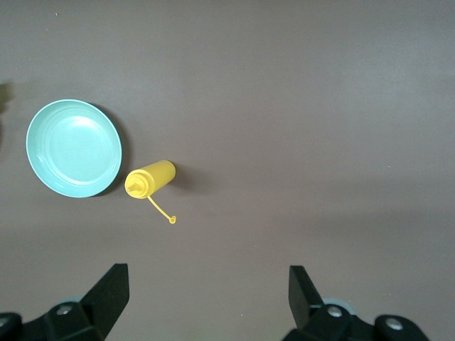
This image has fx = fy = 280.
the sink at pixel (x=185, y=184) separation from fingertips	Not in this picture.
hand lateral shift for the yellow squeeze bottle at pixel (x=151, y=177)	11.1 centimeters to the left.
